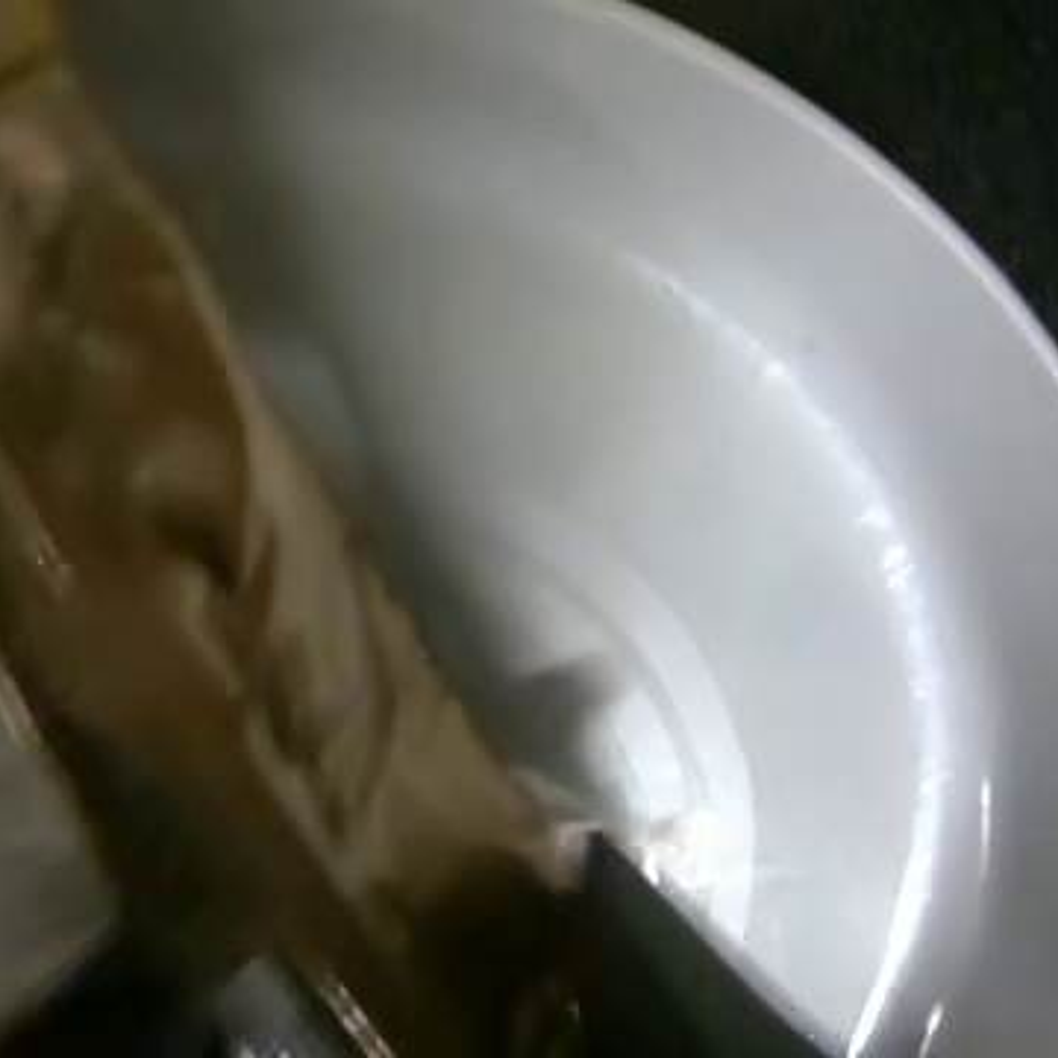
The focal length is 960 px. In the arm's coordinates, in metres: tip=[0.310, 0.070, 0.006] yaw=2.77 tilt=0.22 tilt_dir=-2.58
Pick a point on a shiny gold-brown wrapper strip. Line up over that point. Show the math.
Shiny gold-brown wrapper strip: at (151, 559)
Spot straight below the gripper: (404, 877)
Gap right in the image ≈ -0.021 m
Gap up in the image ≈ 0.036 m
Image right, in the arm's axes = (cos(yaw), sin(yaw)) = (cos(2.77), sin(2.77)) = (-0.932, 0.363)
Image up, in the arm's axes = (-sin(yaw), cos(yaw)) = (-0.363, -0.932)
Move = gap right * image right + gap up * image up = -0.021 * (-0.932, 0.363) + 0.036 * (-0.363, -0.932) = (0.007, -0.041) m
Goal = tip + move = (0.310, 0.070) + (0.007, -0.041) = (0.317, 0.029) m
Length of the move = sqrt(0.007^2 + (-0.041)^2) = 0.042 m
Lined up before moving (within 0.02 m)? 0.042 >= 0.02, so no
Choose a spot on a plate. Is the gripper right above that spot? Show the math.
Plate: at (856, 442)
Spot straight below the gripper: (404, 877)
Gap right in the image ≈ 0.047 m
Gap up in the image ≈ 0.042 m
Image right, in the arm's axes = (cos(yaw), sin(yaw)) = (cos(2.77), sin(2.77)) = (-0.932, 0.363)
Image up, in the arm's axes = (-sin(yaw), cos(yaw)) = (-0.363, -0.932)
Move = gap right * image right + gap up * image up = 0.047 * (-0.932, 0.363) + 0.042 * (-0.363, -0.932) = (-0.059, -0.022) m
Goal = tip + move = (0.310, 0.070) + (-0.059, -0.022) = (0.251, 0.048) m
Length of the move = sqrt((-0.059)^2 + (-0.022)^2) = 0.063 m
Lined up (within 0.02 m)? 0.063 >= 0.02, so no
